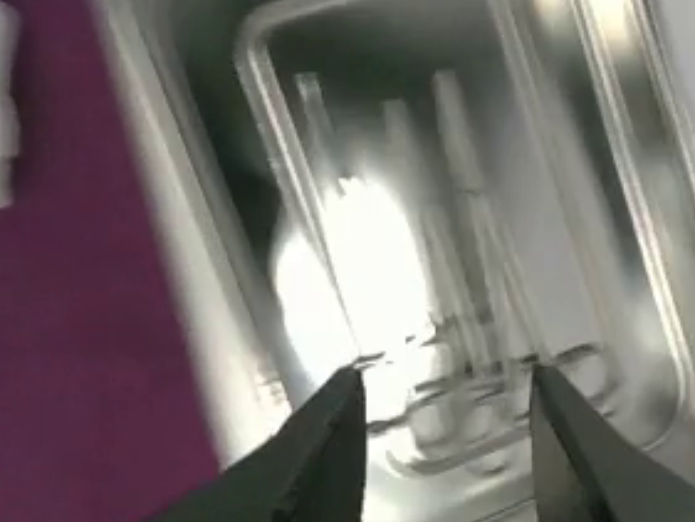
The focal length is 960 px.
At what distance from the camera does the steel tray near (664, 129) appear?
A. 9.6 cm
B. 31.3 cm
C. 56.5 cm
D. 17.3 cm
B.
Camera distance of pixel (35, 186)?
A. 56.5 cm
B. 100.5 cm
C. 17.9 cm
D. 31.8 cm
D.
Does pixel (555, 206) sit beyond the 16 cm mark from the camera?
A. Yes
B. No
A.
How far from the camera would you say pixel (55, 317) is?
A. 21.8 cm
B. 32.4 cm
B.
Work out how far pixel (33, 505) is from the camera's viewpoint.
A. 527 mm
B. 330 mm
B.
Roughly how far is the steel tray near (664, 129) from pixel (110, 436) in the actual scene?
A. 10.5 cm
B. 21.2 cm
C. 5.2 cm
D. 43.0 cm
B.
